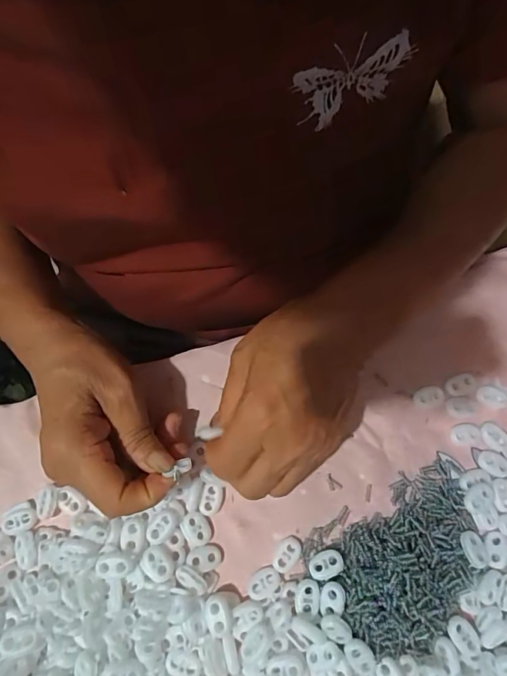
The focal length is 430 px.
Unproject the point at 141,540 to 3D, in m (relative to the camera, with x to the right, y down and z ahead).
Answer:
(-0.073, 0.132, 0.280)

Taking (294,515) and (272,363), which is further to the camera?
(294,515)

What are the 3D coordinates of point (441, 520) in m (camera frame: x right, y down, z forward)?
(0.127, 0.122, 0.290)

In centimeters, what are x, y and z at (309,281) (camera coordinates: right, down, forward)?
(4.2, -4.2, 32.1)

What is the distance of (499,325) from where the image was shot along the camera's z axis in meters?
0.336

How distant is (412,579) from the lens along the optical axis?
0.883 feet

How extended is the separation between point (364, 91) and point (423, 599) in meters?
0.300

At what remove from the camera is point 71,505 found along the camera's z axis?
29.0 centimetres

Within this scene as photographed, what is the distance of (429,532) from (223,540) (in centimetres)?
13.7

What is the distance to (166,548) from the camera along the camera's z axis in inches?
10.98

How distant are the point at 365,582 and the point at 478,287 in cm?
23.5

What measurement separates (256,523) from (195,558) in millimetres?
45

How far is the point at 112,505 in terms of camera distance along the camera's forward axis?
237mm

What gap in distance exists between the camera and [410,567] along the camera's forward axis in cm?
27.0

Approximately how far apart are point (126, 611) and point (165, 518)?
0.187 feet

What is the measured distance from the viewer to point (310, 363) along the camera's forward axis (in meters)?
0.235

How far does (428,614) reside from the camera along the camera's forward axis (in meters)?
0.269

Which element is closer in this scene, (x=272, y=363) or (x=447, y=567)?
(x=272, y=363)

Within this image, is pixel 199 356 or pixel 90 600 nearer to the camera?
pixel 90 600

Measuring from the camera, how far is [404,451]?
1.018ft

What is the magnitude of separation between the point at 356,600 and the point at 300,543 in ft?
0.151
